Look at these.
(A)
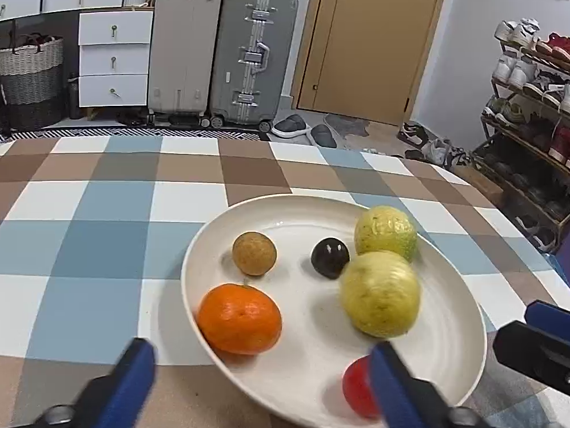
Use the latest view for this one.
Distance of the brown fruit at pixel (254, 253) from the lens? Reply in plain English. Maybe 233 millimeters.
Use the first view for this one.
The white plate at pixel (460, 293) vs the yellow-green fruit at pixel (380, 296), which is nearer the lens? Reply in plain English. I'd say the yellow-green fruit.
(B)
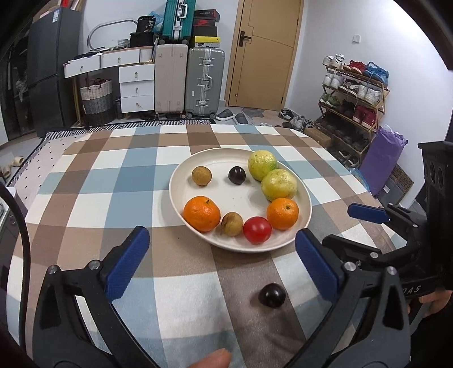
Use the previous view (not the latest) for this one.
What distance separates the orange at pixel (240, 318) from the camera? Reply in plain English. The orange at pixel (240, 318) sits about 172 millimeters away.
